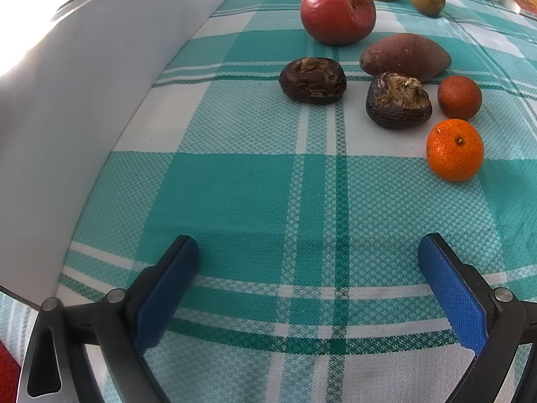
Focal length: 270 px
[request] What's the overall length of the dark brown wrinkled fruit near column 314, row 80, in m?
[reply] 0.044
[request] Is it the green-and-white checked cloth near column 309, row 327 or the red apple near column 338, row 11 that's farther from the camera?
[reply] red apple
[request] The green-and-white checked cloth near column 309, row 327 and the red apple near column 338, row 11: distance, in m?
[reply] 0.217
